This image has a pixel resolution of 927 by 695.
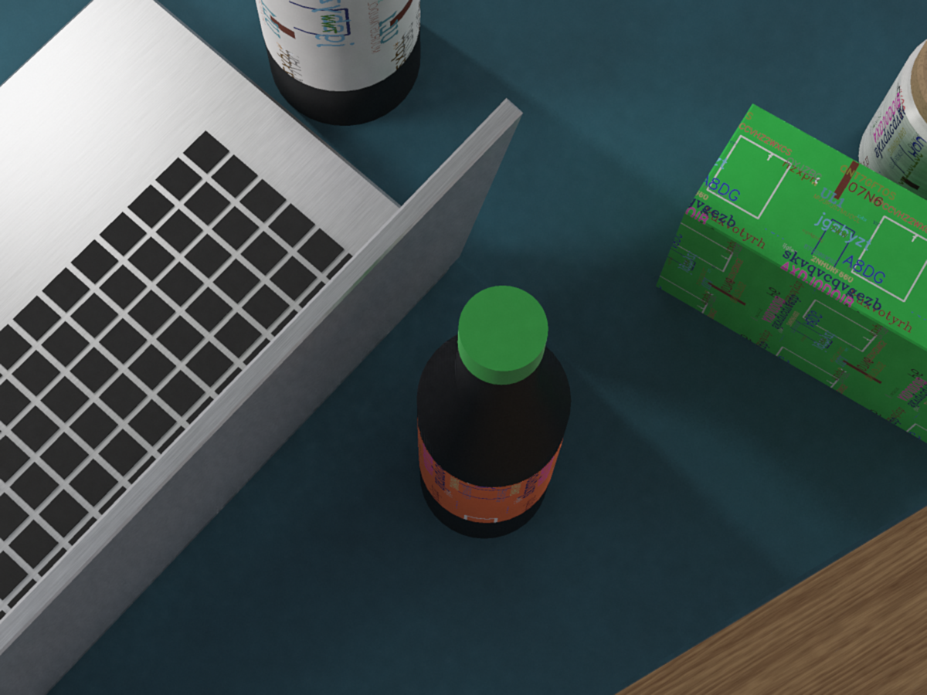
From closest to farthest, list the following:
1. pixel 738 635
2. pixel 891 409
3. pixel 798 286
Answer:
1. pixel 798 286
2. pixel 891 409
3. pixel 738 635

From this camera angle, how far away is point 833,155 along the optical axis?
0.720 m

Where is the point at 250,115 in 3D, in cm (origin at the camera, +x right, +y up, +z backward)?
(-10.4, 11.4, -81.5)

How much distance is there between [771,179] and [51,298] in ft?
1.109

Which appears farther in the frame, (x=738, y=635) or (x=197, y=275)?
(x=738, y=635)

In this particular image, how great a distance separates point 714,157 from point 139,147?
0.928ft

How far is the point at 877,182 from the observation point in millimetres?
717

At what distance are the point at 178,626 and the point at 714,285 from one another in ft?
0.950

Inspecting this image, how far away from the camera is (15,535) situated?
75.4 centimetres

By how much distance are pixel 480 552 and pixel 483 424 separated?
17.1 cm

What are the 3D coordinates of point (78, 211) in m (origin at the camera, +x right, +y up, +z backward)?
(-0.185, 0.065, -0.799)

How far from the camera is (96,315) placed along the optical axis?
30.84 inches

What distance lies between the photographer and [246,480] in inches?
30.06

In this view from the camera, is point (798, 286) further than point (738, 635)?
No

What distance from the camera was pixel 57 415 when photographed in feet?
2.523

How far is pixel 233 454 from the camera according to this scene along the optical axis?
65.2 cm

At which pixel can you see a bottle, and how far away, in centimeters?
(491,416), 60.5 centimeters

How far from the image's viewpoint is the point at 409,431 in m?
0.783
